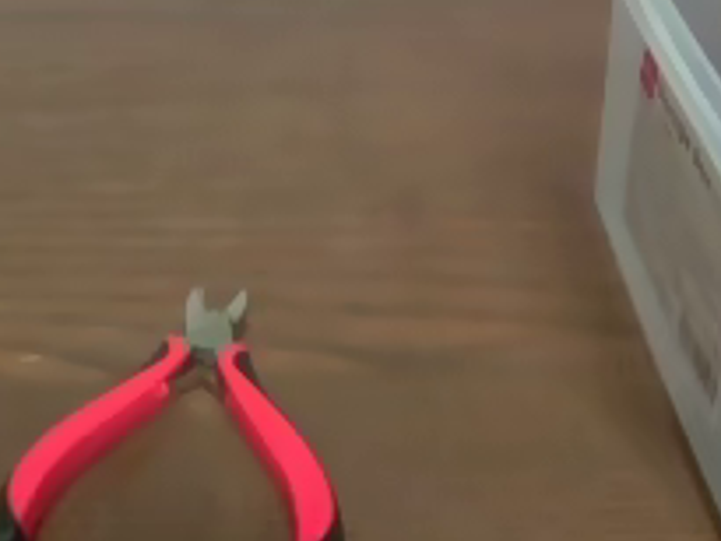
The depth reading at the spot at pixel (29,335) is 34 cm.
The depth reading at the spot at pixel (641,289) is 34 cm.
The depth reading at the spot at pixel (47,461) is 28 cm.
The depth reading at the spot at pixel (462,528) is 30 cm.
